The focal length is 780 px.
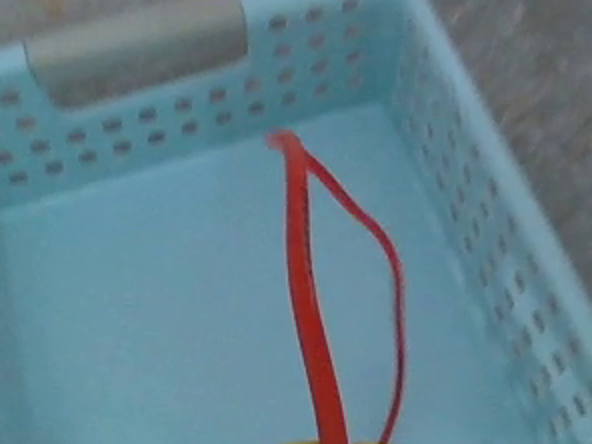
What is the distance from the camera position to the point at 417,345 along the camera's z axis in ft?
1.016

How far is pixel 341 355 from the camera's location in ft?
1.018

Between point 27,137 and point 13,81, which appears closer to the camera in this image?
point 13,81

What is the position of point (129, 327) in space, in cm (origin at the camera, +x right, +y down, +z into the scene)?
(-6.6, 4.2, 32.0)

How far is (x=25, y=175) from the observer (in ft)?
1.082

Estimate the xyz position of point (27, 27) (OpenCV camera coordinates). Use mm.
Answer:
(-128, -94, 379)

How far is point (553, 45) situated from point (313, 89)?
0.418 feet

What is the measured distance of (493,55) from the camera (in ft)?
1.226

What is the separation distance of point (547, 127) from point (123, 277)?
0.200m

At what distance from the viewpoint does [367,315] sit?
0.316m

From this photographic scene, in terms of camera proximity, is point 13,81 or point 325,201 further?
point 325,201

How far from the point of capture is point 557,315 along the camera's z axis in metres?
0.243

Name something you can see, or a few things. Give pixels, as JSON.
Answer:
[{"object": "red cable", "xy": [307, 299]}]

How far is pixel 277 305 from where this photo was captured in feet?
1.052

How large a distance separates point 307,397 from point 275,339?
2.6cm

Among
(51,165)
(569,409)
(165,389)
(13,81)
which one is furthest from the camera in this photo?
(51,165)

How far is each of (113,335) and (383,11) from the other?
0.167 metres

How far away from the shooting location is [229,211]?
1.116ft
